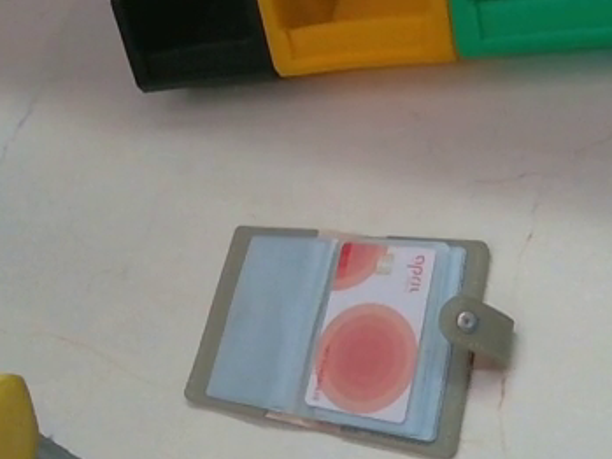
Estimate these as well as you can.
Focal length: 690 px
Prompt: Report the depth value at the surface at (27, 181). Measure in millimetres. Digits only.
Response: 561

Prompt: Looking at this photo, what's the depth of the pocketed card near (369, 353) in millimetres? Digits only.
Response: 339

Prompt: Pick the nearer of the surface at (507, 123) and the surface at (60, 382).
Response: surface at (507, 123)

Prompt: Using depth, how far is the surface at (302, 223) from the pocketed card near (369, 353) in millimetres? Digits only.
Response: 97

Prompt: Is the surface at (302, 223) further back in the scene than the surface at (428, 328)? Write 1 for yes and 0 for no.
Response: 1

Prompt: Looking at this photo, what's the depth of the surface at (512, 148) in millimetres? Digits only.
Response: 355

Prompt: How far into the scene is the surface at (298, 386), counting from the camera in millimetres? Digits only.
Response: 354

